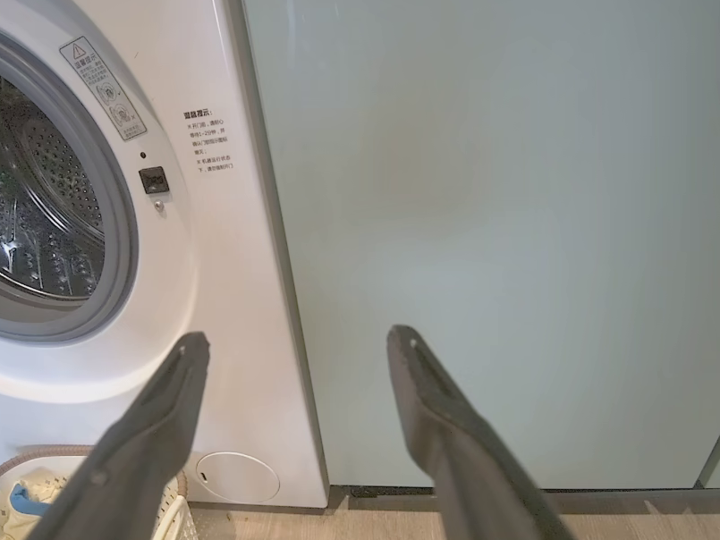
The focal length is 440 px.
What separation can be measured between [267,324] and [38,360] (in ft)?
1.03

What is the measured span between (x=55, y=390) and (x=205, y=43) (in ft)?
1.49

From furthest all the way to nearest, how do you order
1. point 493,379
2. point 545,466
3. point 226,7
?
1. point 545,466
2. point 493,379
3. point 226,7

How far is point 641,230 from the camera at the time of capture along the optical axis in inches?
14.64

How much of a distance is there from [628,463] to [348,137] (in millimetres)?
470

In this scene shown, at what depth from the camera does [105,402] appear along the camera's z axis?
48.5 cm

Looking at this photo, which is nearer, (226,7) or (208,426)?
(226,7)

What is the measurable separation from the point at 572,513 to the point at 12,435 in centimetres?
76.8

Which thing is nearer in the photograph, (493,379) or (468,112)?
(468,112)

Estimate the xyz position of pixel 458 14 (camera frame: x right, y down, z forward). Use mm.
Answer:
(63, -165, 296)

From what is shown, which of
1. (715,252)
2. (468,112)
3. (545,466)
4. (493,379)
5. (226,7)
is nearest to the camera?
(226,7)

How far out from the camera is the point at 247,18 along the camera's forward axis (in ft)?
0.96

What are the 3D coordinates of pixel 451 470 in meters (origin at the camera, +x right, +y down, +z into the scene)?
(0.015, 0.034, 0.074)

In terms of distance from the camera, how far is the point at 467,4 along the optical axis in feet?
0.96

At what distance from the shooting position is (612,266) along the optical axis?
1.270 ft

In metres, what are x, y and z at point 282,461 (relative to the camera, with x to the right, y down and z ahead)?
(-0.095, 0.237, 0.521)

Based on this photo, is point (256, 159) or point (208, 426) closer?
point (256, 159)

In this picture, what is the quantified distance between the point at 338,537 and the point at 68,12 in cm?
63.5

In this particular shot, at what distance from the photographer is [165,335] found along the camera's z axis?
17.58 inches

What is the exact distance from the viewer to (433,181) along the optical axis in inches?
13.75

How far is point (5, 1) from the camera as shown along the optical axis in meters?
0.29

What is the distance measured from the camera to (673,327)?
417 millimetres

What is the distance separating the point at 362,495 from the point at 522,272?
395mm
